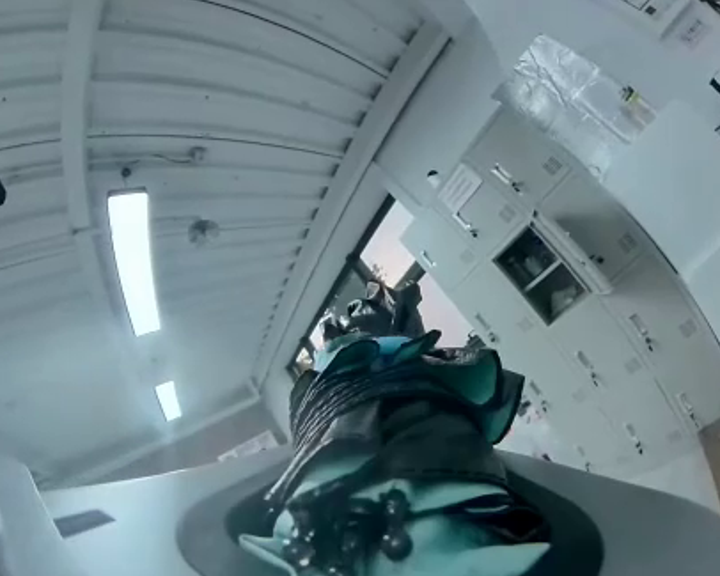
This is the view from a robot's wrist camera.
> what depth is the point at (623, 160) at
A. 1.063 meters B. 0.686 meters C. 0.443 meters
B
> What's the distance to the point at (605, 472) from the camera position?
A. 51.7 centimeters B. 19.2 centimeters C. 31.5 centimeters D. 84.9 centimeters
D
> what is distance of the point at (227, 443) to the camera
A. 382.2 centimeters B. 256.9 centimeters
A
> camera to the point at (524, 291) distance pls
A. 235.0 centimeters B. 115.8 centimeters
B
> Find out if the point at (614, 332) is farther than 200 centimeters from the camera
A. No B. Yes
A
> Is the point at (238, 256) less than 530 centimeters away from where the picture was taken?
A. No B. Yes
B
